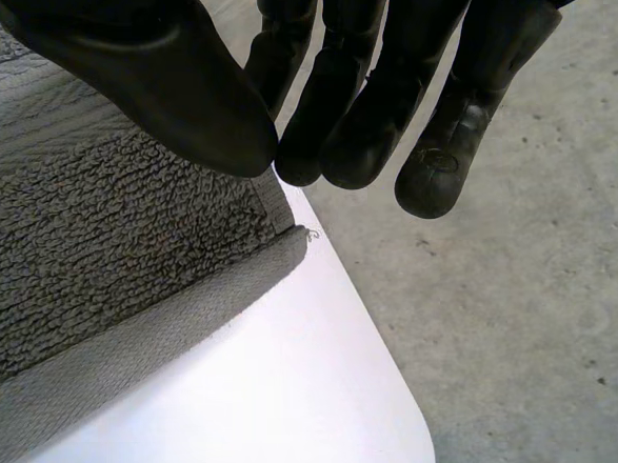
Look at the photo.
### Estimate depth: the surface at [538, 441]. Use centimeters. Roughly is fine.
52 cm

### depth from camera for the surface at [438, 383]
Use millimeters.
549 mm

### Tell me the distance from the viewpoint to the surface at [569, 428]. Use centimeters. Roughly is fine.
51 cm

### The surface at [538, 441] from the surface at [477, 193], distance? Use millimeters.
316 mm

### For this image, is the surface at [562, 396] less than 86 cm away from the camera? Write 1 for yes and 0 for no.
1

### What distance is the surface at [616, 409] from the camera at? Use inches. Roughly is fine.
19 in

